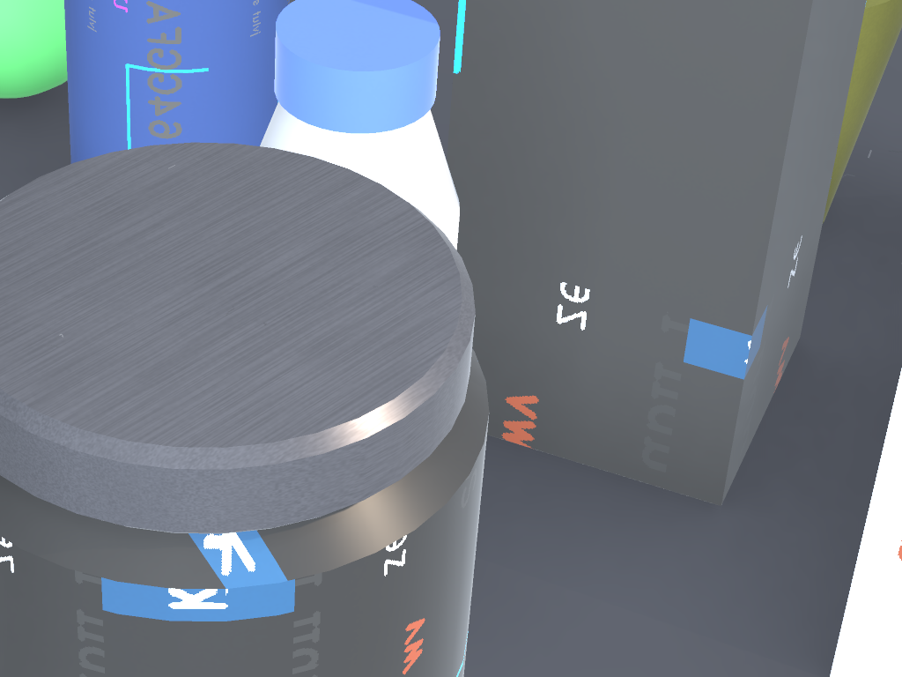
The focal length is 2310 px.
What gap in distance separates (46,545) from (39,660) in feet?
0.071

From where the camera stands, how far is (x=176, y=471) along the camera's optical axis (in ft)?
0.976

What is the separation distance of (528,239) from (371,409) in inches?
7.49

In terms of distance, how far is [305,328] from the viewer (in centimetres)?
31.9

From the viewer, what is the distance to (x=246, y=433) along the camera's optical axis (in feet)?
0.986

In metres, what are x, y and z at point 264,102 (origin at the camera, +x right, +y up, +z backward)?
(-0.044, 0.056, -0.550)

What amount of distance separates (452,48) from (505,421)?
17.5cm

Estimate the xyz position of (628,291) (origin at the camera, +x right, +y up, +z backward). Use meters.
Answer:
(0.038, 0.010, -0.490)

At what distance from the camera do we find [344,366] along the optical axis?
313mm

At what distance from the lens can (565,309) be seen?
0.499m

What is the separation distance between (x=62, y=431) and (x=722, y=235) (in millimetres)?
206

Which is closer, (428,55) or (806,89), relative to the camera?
(428,55)

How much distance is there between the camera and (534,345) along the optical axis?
507mm

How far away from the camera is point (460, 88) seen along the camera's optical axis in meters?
0.477

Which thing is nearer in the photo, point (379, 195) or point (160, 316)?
point (160, 316)

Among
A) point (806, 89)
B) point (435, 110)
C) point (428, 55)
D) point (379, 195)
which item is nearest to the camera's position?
point (379, 195)

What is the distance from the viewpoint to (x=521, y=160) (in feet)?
1.579

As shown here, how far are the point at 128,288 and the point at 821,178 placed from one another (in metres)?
0.236

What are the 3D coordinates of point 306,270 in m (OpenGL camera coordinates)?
(-0.021, 0.010, -0.330)

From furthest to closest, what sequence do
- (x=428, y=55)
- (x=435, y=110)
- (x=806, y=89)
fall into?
(x=435, y=110) → (x=806, y=89) → (x=428, y=55)

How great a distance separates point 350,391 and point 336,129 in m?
0.117

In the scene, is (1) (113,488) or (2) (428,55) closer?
(1) (113,488)

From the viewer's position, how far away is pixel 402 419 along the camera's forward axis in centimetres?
30.8
